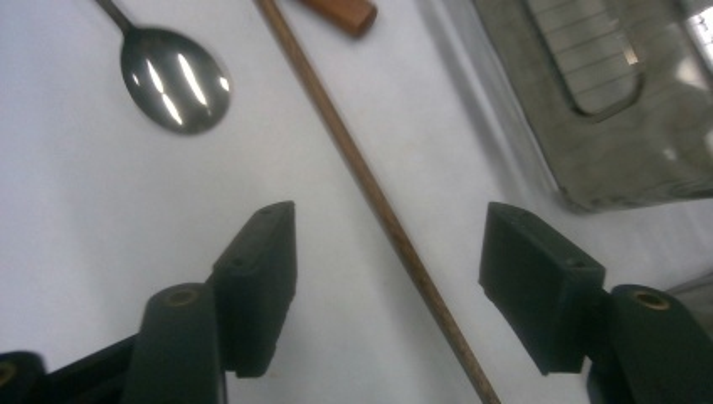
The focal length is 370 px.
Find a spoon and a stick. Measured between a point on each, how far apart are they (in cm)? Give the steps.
Spoon: at (177, 83), depth ≈ 15.8 cm
Stick: at (340, 128), depth ≈ 15.6 cm
Gap in the image plane ≈ 7.4 cm
Depth gap = 15.8 − 15.6 = 0.2 cm
Distance = √(gap in the image plane² + depth gap²) = √(7.4² + 0.2²) = 7.4 cm
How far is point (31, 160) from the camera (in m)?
0.153
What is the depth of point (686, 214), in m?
0.157
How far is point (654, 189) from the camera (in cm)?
11.1
